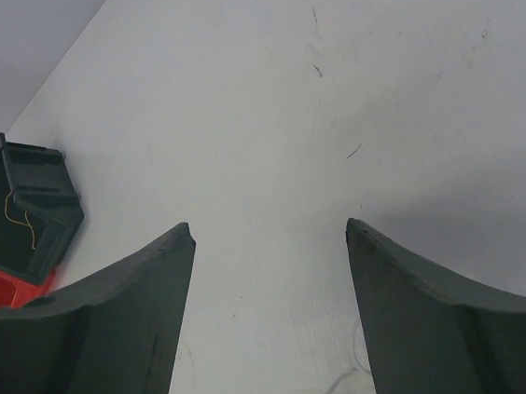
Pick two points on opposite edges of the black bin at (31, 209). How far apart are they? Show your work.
Actual size ≈ 17.6 cm
Edge pixels: (8, 273), (50, 149)
Apparent size = √((50 − 8)² + (273 − 149)²) = 131 px
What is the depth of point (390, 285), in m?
0.097
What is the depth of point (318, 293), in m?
0.240
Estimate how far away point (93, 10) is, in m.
0.529
